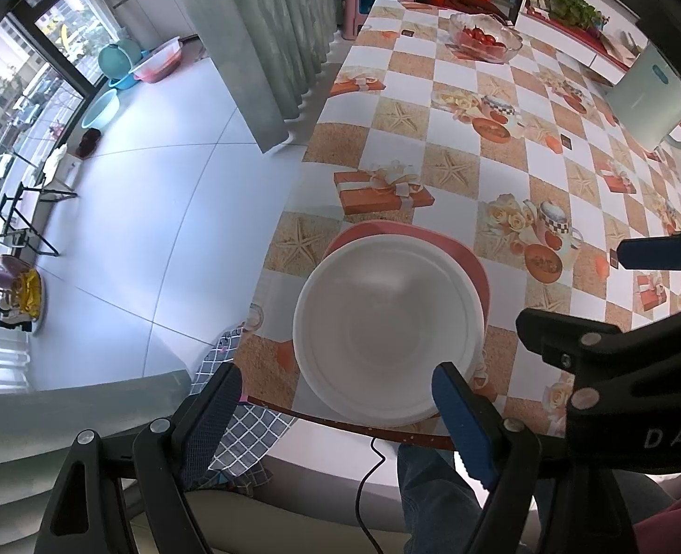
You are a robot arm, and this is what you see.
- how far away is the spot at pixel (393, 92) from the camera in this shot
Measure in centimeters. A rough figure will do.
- ~33 cm
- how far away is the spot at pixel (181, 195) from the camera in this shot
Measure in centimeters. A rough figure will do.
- ~104 cm
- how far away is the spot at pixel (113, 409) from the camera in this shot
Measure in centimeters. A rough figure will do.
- ~46 cm
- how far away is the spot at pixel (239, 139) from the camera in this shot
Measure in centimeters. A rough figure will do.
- ~107 cm
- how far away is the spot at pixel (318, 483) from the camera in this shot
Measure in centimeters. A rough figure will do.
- ~73 cm
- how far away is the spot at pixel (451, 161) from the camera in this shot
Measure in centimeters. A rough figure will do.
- ~29 cm
